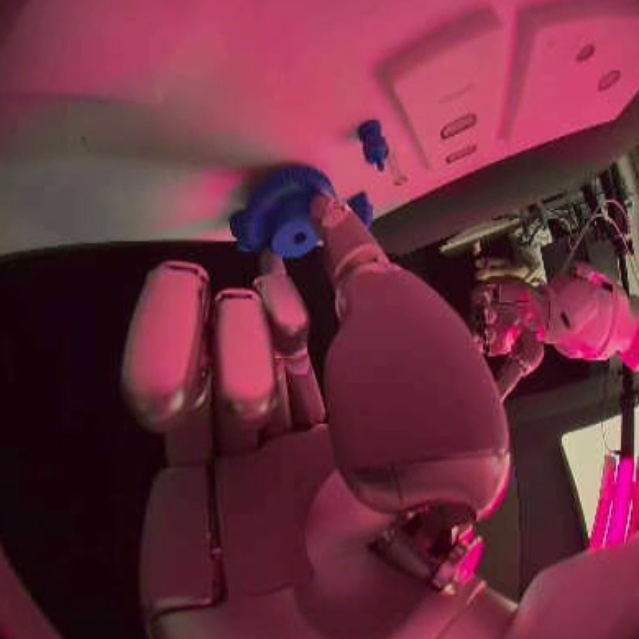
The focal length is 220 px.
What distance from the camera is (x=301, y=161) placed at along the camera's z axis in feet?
0.377

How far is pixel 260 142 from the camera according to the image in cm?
9.0

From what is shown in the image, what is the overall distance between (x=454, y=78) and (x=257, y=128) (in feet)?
0.297

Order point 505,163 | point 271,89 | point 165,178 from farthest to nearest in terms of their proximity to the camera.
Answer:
point 505,163 > point 165,178 > point 271,89

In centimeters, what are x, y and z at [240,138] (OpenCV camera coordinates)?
(-3.7, -6.5, 8.4)

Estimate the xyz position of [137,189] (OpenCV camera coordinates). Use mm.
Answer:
(-94, -51, 82)

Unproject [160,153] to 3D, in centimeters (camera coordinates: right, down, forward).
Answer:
(-7.0, -5.6, 7.0)

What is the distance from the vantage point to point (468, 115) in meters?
0.084

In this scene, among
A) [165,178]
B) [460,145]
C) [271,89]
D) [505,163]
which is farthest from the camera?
[505,163]

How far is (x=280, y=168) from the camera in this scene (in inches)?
4.52

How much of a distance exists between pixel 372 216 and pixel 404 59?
0.126m

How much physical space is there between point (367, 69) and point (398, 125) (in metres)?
0.045

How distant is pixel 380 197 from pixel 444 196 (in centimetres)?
9.9

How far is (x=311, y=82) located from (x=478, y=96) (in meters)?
0.086

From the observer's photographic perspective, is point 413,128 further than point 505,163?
No

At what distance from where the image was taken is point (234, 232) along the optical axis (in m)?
0.148

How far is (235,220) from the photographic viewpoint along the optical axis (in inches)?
5.69

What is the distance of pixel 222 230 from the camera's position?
16.3 centimetres

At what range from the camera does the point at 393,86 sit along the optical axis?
0.220ft

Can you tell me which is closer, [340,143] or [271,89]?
[271,89]

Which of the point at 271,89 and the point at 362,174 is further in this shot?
the point at 362,174

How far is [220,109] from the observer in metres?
0.065

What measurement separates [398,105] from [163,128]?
4.21 inches
